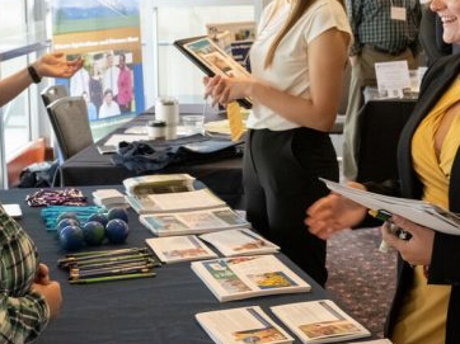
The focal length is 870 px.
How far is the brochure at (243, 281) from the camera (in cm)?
198.5
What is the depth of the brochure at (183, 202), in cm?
268.2
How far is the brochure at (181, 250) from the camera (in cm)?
221.5
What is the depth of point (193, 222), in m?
2.457
